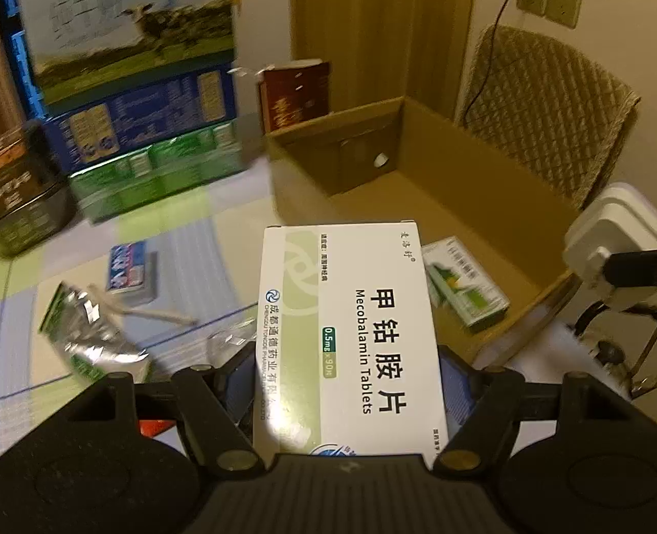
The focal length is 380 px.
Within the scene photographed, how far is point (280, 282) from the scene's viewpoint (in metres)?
0.154

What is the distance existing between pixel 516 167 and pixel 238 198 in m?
0.375

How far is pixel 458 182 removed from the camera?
466 millimetres

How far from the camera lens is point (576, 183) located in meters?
0.654

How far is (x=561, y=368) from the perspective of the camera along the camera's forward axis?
342 millimetres

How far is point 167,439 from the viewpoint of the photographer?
309 mm

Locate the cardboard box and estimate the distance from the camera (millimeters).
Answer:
[463,179], 454 millimeters

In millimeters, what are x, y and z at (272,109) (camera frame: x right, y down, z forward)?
(-83, -228, 516)

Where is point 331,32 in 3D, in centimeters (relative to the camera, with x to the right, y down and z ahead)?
(0.1, -47.4, 67.1)

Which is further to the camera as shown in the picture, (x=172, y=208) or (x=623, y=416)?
(x=172, y=208)

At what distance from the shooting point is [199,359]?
371mm

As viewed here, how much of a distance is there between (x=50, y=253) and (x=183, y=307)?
27.3cm

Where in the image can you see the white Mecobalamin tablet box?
(351, 322)

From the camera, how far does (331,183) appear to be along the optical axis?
516mm

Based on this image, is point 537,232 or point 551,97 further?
point 551,97

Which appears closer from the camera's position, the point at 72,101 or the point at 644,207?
the point at 644,207

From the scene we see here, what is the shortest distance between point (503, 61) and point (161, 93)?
719 millimetres

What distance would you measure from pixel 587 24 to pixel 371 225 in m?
0.781

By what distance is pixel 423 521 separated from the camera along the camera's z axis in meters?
0.046
